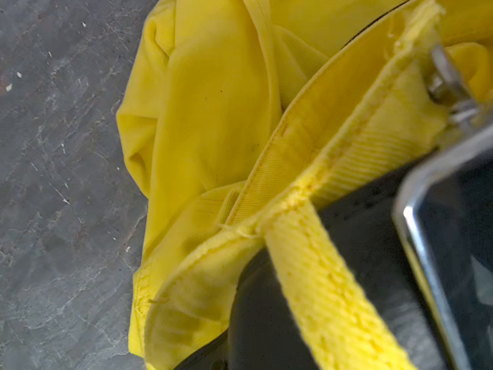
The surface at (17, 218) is 0 cm above the floor.
